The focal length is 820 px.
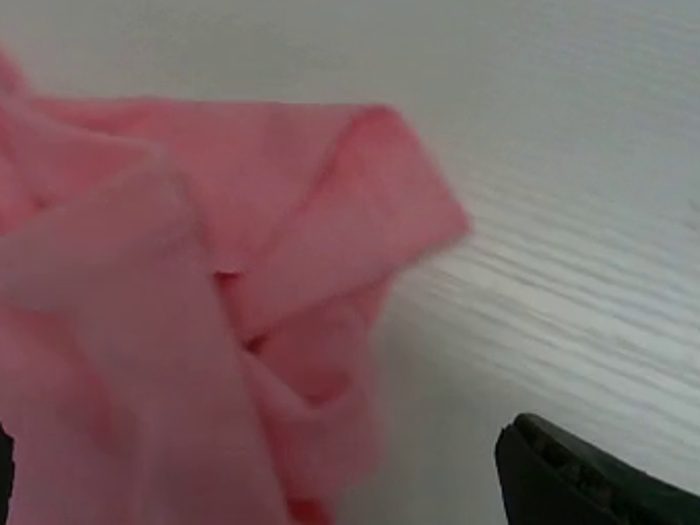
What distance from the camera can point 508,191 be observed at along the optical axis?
0.219 metres

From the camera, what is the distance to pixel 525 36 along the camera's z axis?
223 millimetres

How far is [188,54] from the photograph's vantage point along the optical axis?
23.2 cm

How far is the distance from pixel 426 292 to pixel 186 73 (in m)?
0.092

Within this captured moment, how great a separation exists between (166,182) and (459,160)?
0.255 ft

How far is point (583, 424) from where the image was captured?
0.212 m

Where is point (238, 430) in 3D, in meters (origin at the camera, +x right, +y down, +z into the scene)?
(-0.030, 0.045, 0.212)

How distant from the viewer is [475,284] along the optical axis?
8.57 inches

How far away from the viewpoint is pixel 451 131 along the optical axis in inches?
8.75

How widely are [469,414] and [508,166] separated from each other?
66 mm

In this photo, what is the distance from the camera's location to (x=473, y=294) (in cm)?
21.7

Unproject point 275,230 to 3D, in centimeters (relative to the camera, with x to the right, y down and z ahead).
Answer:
(-2.0, -0.8, 21.7)

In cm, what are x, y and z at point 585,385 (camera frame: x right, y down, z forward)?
(5.9, 3.2, 21.2)

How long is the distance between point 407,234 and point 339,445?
2.32 inches

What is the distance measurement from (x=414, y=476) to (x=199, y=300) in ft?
0.240

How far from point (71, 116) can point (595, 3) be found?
146mm

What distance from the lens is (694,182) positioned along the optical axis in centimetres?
21.5

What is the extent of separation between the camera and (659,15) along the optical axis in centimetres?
22.0
